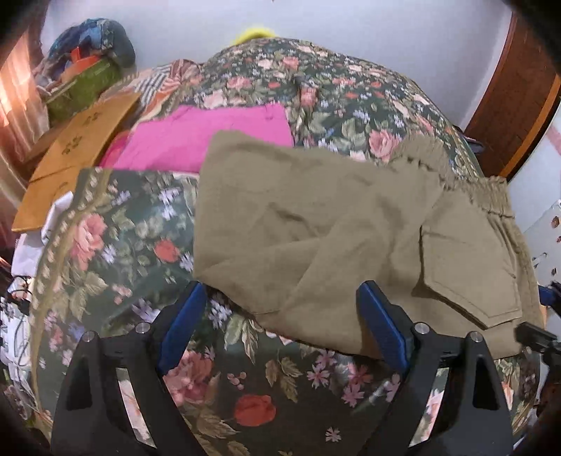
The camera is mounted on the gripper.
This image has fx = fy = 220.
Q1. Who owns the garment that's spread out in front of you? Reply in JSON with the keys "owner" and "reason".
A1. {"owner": null, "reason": "The photo doesn't show who the garment belongs to, so I can't tell."}

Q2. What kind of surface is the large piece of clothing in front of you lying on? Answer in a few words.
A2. A dark floral-patterned cover

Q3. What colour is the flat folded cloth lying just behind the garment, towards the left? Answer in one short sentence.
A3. The folded cloth is bright pink.

Q4. Could you check which is nearer to the camera, the bed near (116, 246) or the surface at (355, 153)?
A4. the bed near (116, 246)

